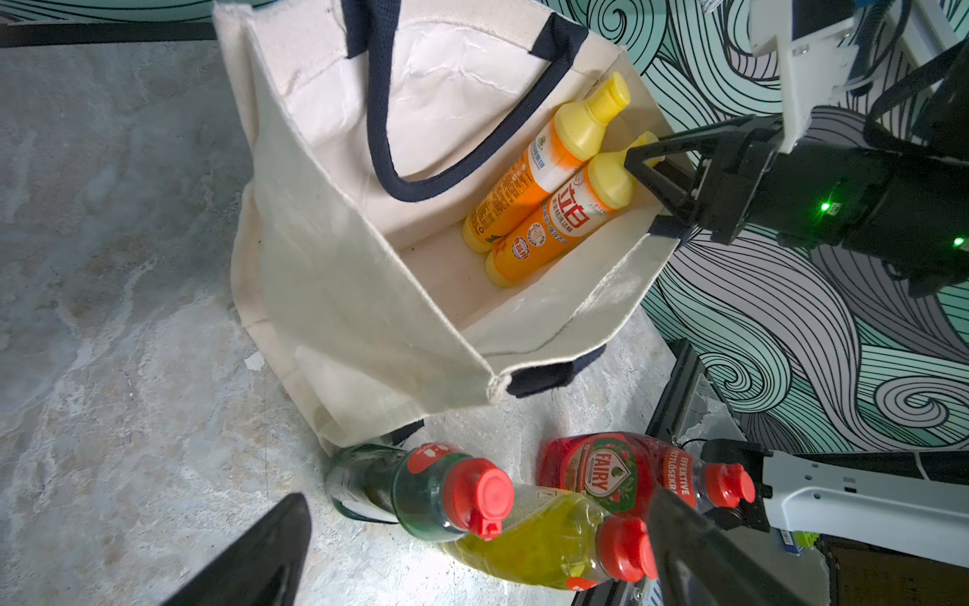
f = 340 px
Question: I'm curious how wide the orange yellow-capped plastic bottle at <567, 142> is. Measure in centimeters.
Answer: 5.2cm.

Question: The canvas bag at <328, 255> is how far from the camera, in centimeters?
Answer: 14.2cm.

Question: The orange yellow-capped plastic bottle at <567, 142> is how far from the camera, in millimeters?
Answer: 324mm.

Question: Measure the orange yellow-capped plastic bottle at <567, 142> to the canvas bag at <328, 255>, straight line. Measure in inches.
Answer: 10.5in.

